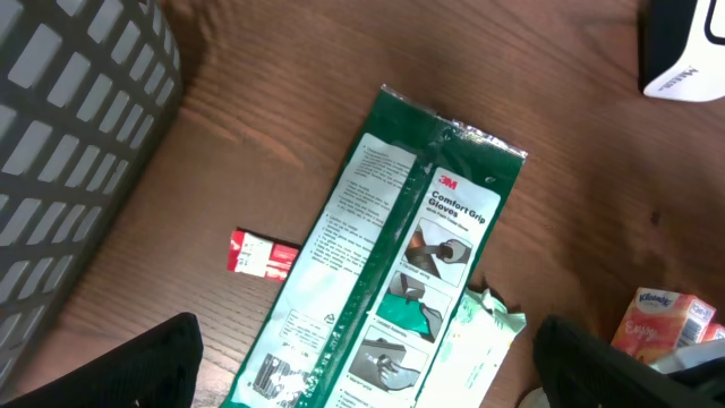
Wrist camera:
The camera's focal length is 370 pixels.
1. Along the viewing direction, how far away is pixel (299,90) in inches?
around 13.0 in
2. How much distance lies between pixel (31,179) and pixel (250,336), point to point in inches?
around 7.3 in
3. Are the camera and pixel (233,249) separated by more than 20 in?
no
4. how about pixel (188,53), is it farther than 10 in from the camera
yes
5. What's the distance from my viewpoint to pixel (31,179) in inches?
around 6.8 in
